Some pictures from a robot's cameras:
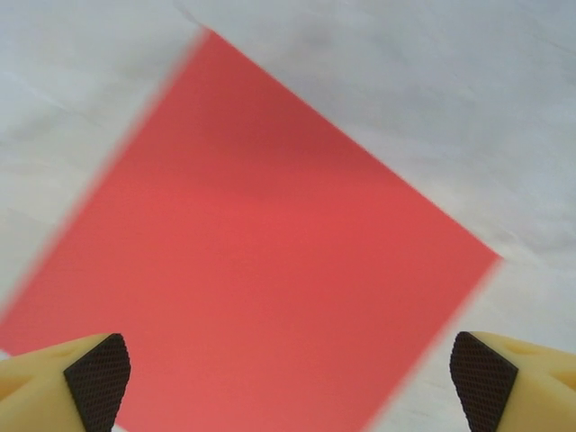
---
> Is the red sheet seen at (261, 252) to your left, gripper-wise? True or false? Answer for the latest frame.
true
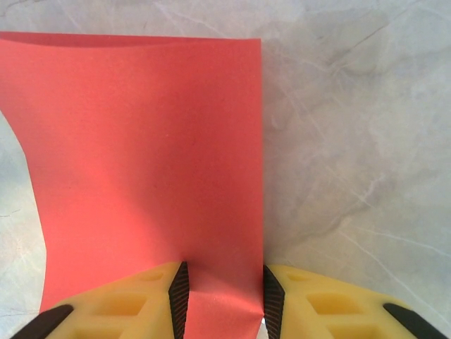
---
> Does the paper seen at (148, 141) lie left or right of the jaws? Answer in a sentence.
For the paper seen at (148, 141), it's left.
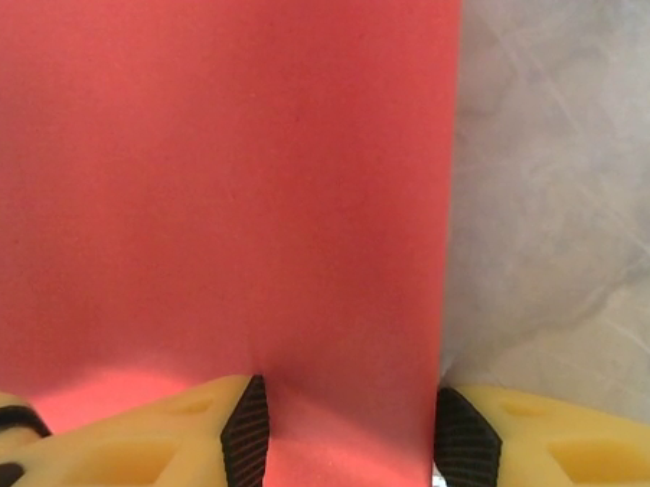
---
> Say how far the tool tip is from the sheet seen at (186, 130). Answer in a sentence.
That's about 5.2 cm.
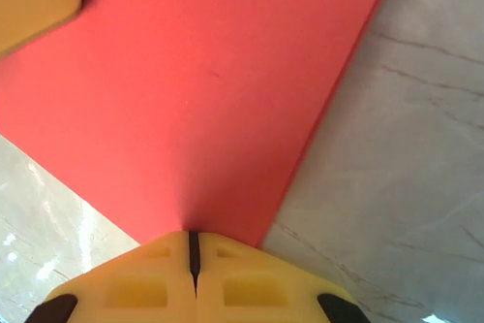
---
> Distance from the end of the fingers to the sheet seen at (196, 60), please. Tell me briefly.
5.0 cm away.
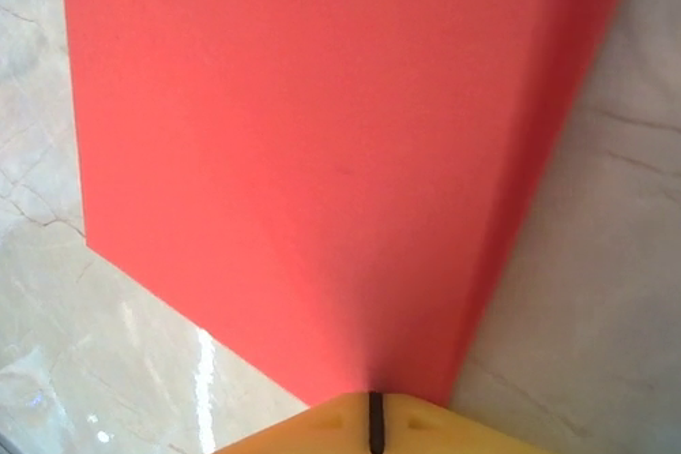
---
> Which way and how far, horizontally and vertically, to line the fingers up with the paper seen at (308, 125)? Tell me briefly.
1.0 cm left and 5.1 cm up, then it's aligned.
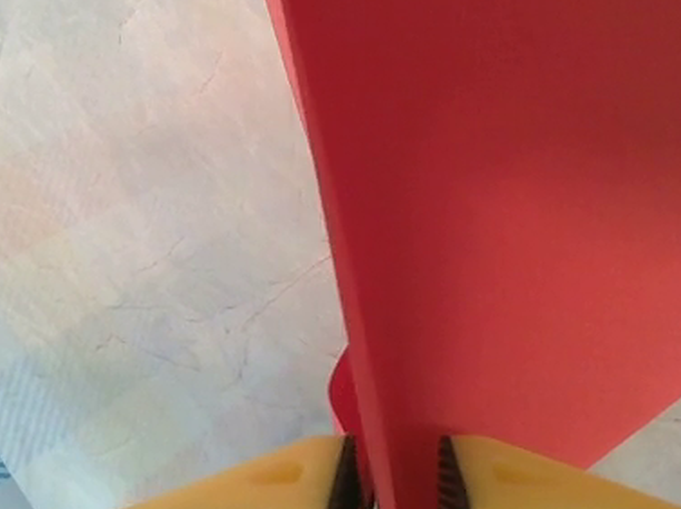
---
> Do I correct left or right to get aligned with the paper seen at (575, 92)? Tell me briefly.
Hmm, right.
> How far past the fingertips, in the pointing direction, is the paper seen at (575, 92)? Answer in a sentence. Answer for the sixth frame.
That'd be 1.9 cm.
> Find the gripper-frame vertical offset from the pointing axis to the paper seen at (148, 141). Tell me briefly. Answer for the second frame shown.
4.3 cm up.
